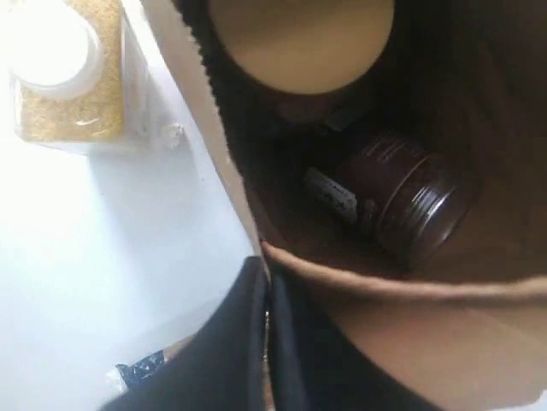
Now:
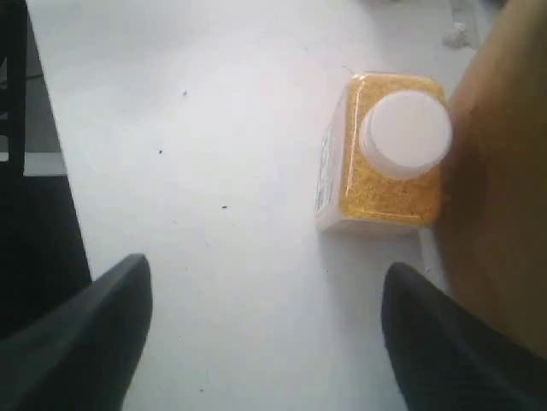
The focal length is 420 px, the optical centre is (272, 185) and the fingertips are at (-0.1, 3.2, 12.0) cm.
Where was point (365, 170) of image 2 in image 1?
[32, 96]
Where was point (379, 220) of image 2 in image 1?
[62, 142]
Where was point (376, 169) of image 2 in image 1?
[40, 94]
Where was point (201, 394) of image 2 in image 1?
out of view
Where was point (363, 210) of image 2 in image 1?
[44, 132]
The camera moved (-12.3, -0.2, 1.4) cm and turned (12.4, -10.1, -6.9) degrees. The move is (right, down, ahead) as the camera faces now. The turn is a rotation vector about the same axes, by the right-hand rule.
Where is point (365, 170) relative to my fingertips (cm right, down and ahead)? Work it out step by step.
Match in image 1: (32, 96)
Lens distortion: small
With the camera's turn undone = (32, 96) rotated by (-12.4, 10.1, 6.9) degrees = (133, 170)
Shift in x = 133 - 365 = -232 px
Pixels from centre = 133 - 272 = -139 px
Depth = (focal length * move right - pixels from centre * move ahead) / shift = (420 * (-12.3) - (-139) * 1.4) / (-232) = (-5166 - (-194.6)) / (-232) = -4971.4 / (-232) = 21.4 cm
Right of the camera = (x - centre x) * depth / focal length = (365 - 272) * 21.4 / 420 = 4.7 cm
Down from the camera = (y - centre y) * depth / focal length = (170 - 185) * 21.4 / 420 = -0.8 cm
From the fingertips = (right, down, depth) - fingertips = (4.7, -0.8, 21.4) - (-0.1, 3.2, 12.0) = (4.8, -4.0, 9.4) cm
Would the fingertips close on that exact spot? no
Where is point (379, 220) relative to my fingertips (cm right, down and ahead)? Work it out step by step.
Match in image 1: (62, 142)
Lens distortion: small
With the camera's turn undone = (62, 142) rotated by (-12.4, 10.1, 6.9) degrees = (149, 214)
Shift in x = 149 - 379 = -230 px
Pixels from centre = 149 - 272 = -123 px
Depth = (focal length * move right - pixels from centre * move ahead) / shift = (420 * (-12.3) - (-123) * 1.4) / (-230) = (-5166 - (-172.2)) / (-230) = -4993.8 / (-230) = 21.7 cm
Right of the camera = (x - centre x) * depth / focal length = (379 - 272) * 21.7 / 420 = 5.5 cm
Down from the camera = (y - centre y) * depth / focal length = (220 - 185) * 21.7 / 420 = 1.8 cm
From the fingertips = (right, down, depth) - fingertips = (5.5, 1.8, 21.7) - (-0.1, 3.2, 12.0) = (5.6, -1.4, 9.7) cm
Would the fingertips close on that exact spot? no
